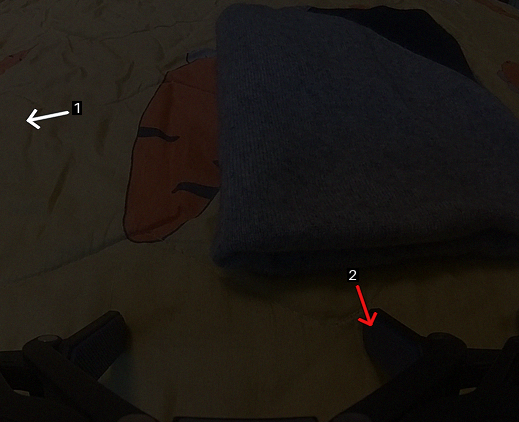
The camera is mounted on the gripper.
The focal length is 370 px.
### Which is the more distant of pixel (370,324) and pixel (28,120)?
pixel (28,120)

